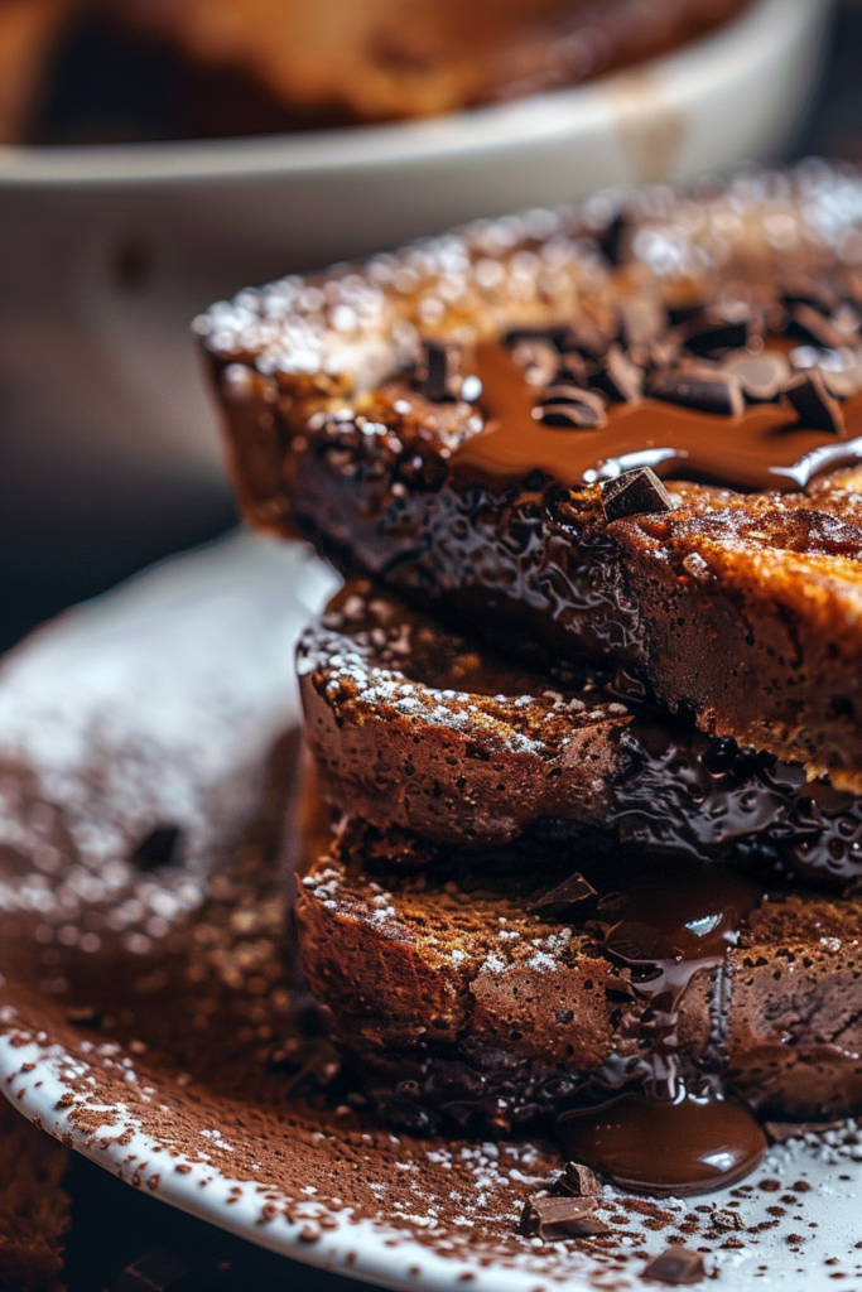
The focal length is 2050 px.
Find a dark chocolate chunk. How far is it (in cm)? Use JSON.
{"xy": [701, 391], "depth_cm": 23.2}
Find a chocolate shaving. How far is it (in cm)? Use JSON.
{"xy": [560, 1219], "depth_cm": 20.1}
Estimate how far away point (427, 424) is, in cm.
23.5
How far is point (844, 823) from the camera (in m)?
0.217
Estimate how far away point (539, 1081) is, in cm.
22.0
